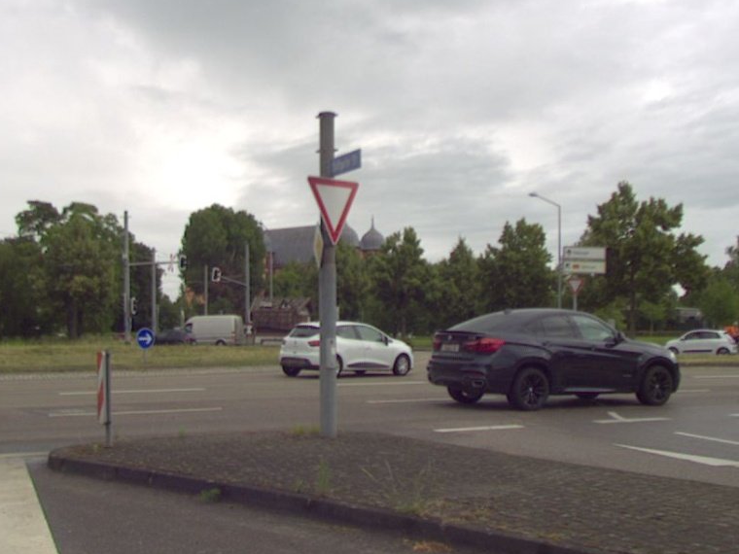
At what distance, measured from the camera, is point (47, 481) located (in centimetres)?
864

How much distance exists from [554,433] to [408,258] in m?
63.8

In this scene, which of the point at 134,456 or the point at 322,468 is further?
the point at 134,456

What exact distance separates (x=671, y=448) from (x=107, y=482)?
645cm

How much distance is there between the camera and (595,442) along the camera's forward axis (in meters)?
12.0

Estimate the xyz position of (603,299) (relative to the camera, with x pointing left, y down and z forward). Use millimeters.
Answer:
(-14760, 1518, 64142)

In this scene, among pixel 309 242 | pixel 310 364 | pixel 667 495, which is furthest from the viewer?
pixel 310 364

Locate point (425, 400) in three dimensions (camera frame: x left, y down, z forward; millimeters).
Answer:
(-980, 2179, 17570)

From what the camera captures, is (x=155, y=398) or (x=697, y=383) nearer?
(x=155, y=398)

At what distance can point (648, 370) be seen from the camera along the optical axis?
17.8 meters

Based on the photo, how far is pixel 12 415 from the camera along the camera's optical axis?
48.4ft

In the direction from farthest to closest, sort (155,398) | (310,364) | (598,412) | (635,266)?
1. (635,266)
2. (310,364)
3. (155,398)
4. (598,412)

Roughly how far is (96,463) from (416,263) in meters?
69.5

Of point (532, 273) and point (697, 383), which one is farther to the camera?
point (532, 273)

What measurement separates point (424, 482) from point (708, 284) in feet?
195

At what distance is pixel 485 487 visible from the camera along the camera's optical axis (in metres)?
7.32

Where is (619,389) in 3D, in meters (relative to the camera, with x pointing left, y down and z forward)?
(-4.34, 1.94, 17.54)

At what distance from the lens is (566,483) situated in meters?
7.50

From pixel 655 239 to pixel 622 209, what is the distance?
3.29 metres

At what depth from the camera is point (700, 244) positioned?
62.3 metres

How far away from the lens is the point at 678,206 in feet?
203

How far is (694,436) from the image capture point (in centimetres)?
1286

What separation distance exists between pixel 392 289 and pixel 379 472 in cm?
6867
